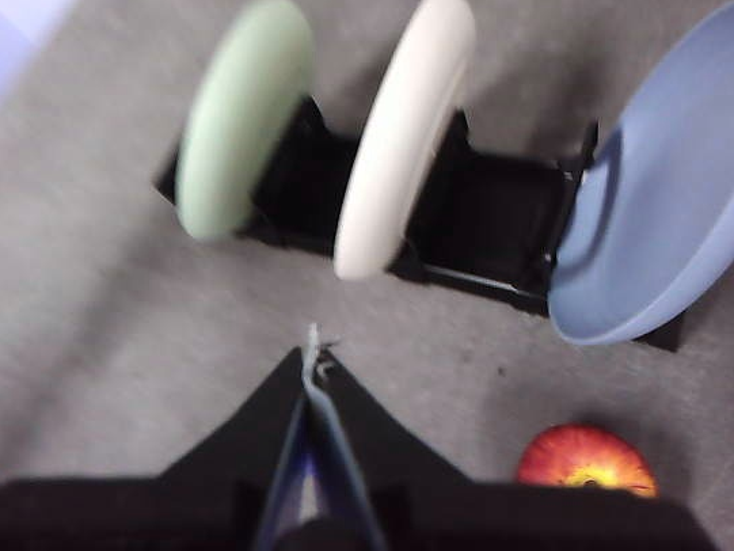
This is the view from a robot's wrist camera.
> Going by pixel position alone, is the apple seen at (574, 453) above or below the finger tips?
below
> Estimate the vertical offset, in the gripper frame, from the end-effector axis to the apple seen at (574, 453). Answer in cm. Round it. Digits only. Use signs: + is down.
14
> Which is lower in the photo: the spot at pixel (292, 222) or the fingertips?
the fingertips
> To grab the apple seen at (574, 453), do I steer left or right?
right
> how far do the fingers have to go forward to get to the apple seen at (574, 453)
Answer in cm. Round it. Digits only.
14
